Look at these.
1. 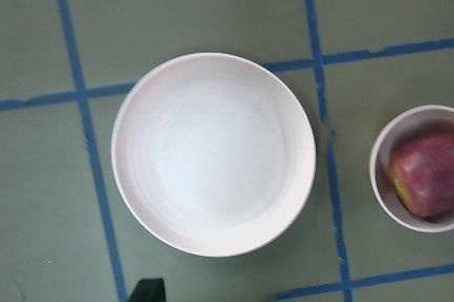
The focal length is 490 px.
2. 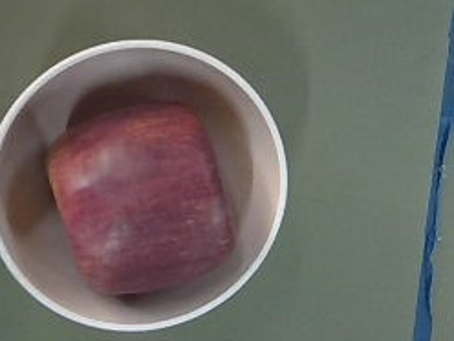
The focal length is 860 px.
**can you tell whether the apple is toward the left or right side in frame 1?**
right

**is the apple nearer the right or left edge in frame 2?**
left

